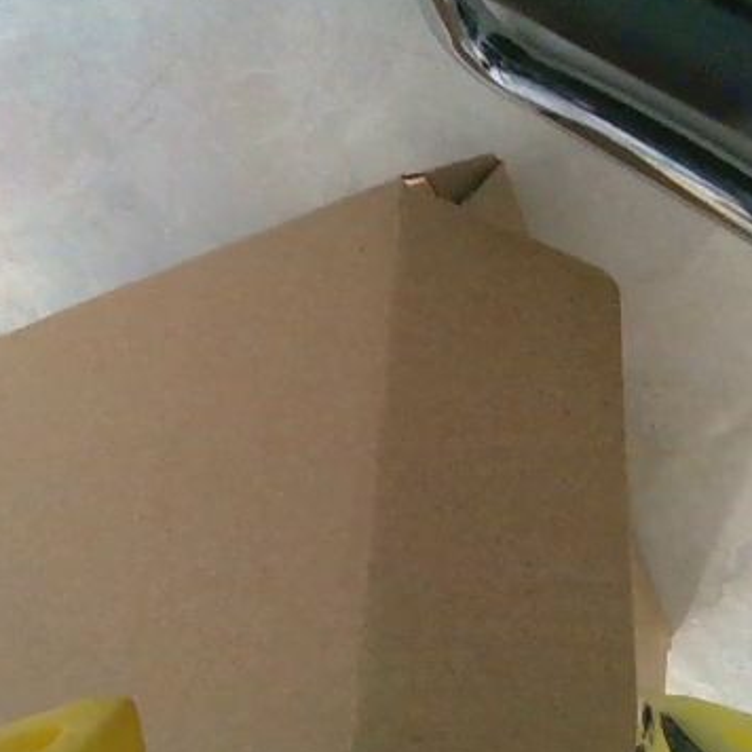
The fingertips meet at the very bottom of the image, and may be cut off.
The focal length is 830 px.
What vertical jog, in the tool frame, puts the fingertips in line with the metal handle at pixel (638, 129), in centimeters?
5.4 centimeters up
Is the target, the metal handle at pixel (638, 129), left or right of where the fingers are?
right
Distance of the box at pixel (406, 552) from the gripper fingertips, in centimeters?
4.1 centimeters
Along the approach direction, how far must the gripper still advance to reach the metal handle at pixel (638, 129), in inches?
3.9 inches
